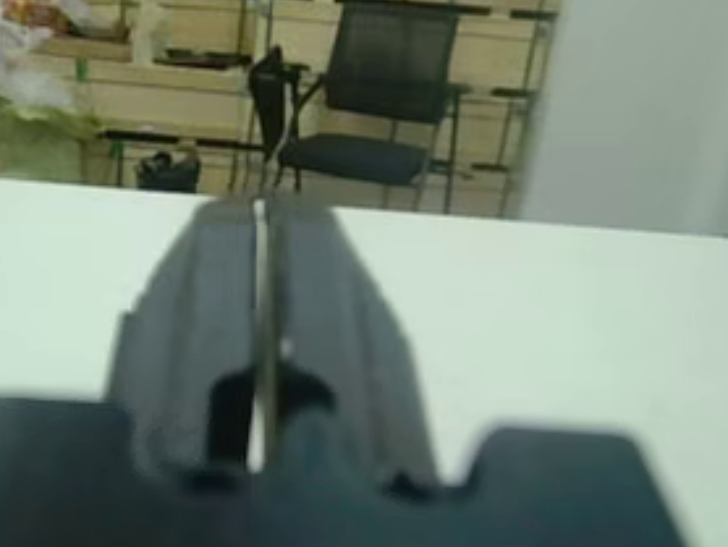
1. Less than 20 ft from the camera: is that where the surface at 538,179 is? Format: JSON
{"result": true}
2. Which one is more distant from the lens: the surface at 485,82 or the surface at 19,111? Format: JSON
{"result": "surface at 485,82"}
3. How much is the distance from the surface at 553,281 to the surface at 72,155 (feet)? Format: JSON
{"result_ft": 6.1}
